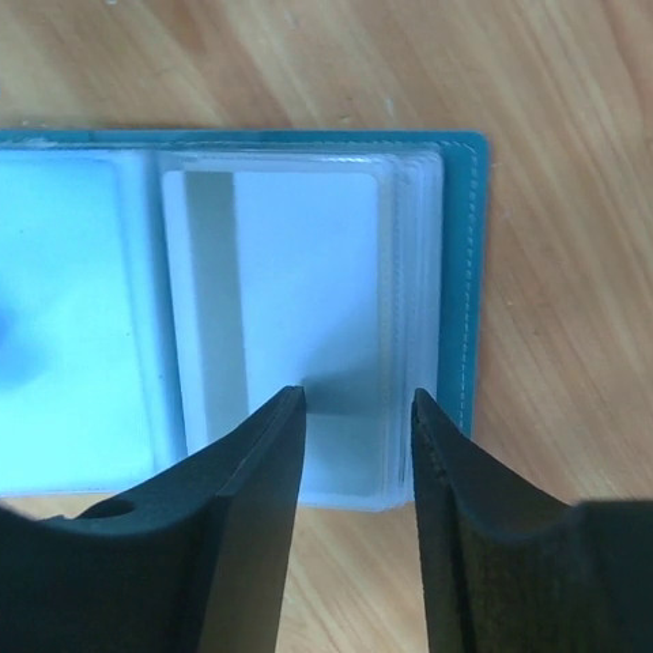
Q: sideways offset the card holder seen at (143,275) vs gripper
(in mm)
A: left: 53
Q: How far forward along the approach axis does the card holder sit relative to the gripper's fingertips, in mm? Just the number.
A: 23
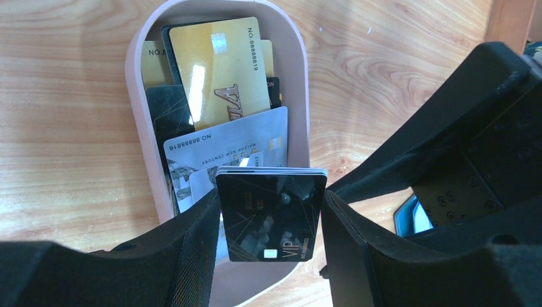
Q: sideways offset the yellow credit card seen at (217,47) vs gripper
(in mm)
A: left: 33
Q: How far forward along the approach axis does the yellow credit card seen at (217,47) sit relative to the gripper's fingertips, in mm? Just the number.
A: 64
